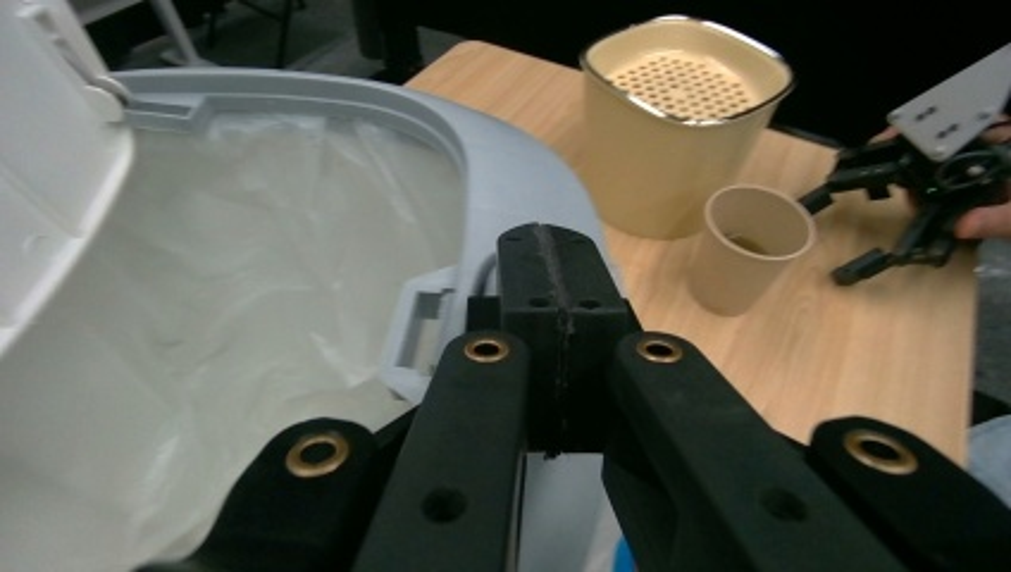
Reading the picture like a line of English text, which of the white lid at [67, 139] or the cup at [757, 237] would you reach last? The cup
A horizontal scan of the image sees the white lid at [67, 139] before the cup at [757, 237]. At which edge, left or right, does the scan finish? Right
Would a student be correct in claiming the camera is closer to the cup at [757, 237] than to the white lid at [67, 139]? No
If the only one of the white lid at [67, 139] and the cup at [757, 237] left unmoved is the one nearest the lens, is the white lid at [67, 139] left unmoved? Yes
